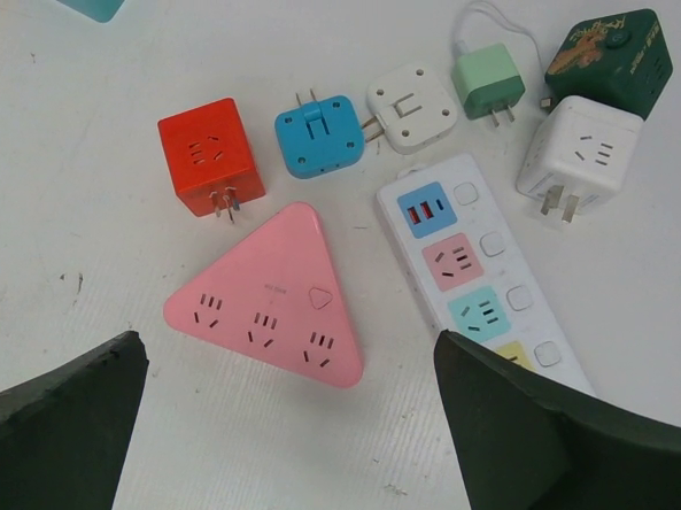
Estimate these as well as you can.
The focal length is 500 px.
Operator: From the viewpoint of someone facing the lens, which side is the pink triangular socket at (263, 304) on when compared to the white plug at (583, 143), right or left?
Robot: right
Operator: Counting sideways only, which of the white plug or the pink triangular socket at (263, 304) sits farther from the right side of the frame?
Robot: the pink triangular socket
